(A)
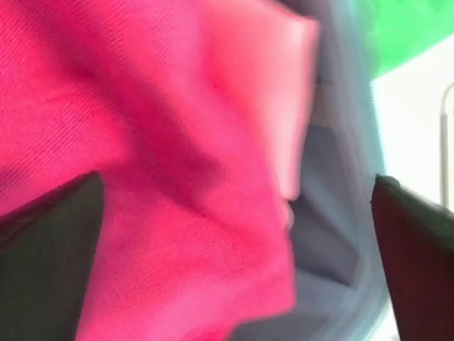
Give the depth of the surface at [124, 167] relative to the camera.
7.1 inches
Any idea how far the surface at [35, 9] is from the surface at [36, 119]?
1.4 inches
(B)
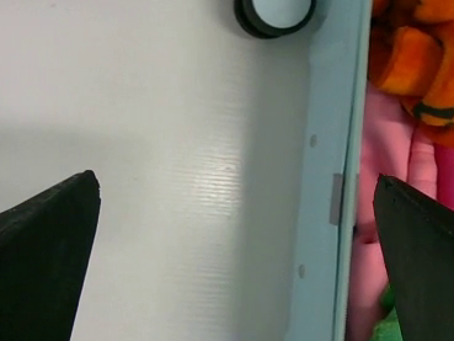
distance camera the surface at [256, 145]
15.4 inches
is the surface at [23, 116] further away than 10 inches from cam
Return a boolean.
True
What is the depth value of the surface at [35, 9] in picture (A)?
5.7 inches
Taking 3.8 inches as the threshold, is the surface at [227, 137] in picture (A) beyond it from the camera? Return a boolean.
True
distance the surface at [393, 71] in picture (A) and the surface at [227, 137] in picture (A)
11.6 inches
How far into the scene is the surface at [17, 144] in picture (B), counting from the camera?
13.9 inches
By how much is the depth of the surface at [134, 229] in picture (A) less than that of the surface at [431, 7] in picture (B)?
4.4 inches
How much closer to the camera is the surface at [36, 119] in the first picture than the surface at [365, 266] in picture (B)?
5.8 inches
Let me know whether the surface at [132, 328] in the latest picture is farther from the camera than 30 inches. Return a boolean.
False
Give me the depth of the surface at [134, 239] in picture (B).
14.7 inches
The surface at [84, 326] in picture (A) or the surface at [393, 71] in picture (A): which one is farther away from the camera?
The surface at [393, 71] in picture (A)
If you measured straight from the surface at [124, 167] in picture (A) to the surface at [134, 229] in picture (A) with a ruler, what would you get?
1.0 inches
